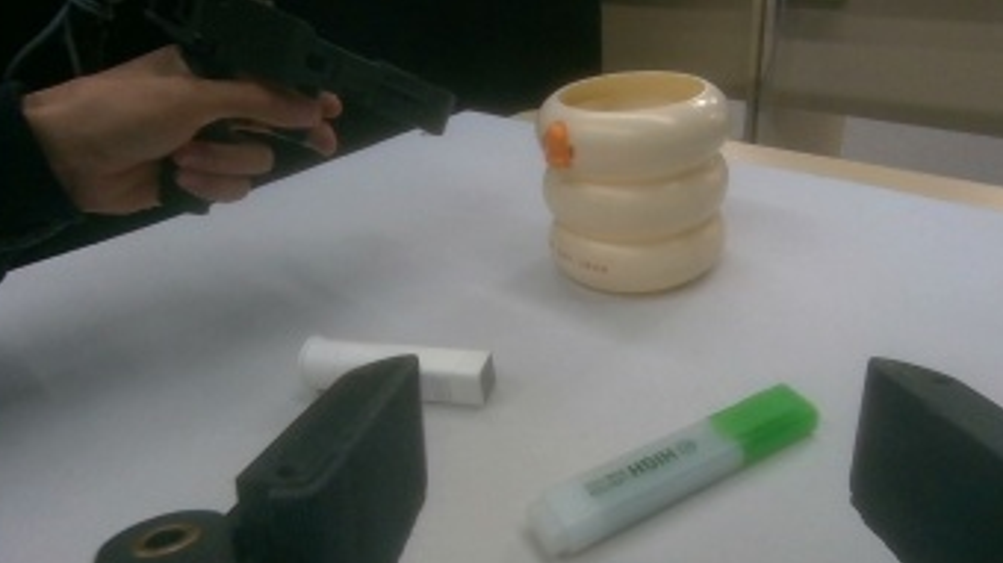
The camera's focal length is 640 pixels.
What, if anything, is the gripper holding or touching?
Nothing; its jaws are open
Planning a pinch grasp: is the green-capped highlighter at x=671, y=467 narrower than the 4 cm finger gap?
Yes.
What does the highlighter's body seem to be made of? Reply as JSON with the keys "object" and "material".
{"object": "highlighter body", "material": "plastic"}
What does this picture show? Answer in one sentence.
Between two dark gripper jaws, a white tabletop holds a cream ringed container, a highlighter and a small white stick-like object, while a hand at the upper left holds a black gun-shaped object.
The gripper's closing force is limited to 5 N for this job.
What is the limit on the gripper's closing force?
5 N
